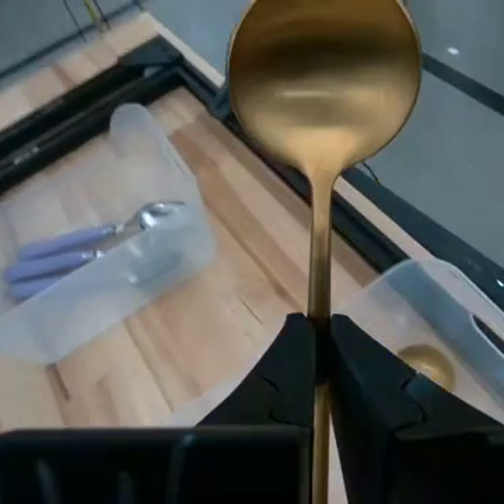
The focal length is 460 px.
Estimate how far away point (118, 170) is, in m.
0.456
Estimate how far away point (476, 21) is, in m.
1.697
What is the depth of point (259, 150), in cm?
41.9
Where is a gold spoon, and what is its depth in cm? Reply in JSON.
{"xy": [324, 65], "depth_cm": 10.3}
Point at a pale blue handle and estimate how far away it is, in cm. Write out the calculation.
Pixel: (84, 237)
Opposite edges: (19, 254), (118, 228)
Size in pixels = √((118 − 19)² + (254 − 228)²) = 102 px
Physical size ≈ 9.4 cm
Depth = focal length × physical size ÷ size in pixels = 460 × 9.4 ÷ 102 = 42.4 cm
